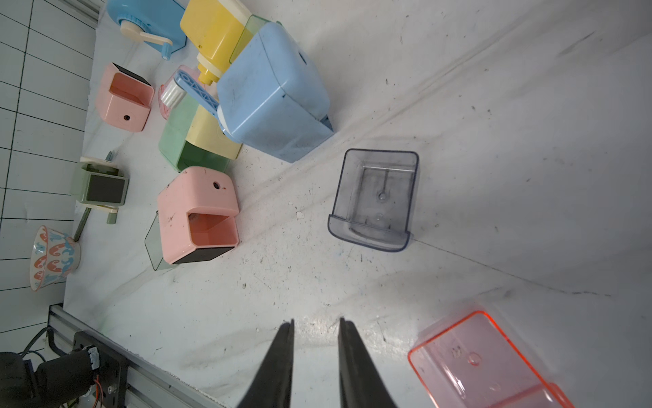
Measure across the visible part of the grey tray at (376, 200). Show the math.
True span ≈ 6.0 cm
Edges: (336, 194), (412, 203)
Span in pixels = √((412 − 336)² + (203 − 194)²) = 77 px
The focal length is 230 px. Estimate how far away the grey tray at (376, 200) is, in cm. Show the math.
Depth = focal length × true span / span in pixels = 230 × 6.0 / 77 = 17.9 cm
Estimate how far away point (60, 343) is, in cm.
47.3
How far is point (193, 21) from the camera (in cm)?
25.3
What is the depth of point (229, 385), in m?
0.24
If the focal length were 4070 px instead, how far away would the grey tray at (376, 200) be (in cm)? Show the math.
Depth = focal length × true span / span in pixels = 4070 × 6.0 / 77 = 317.1 cm
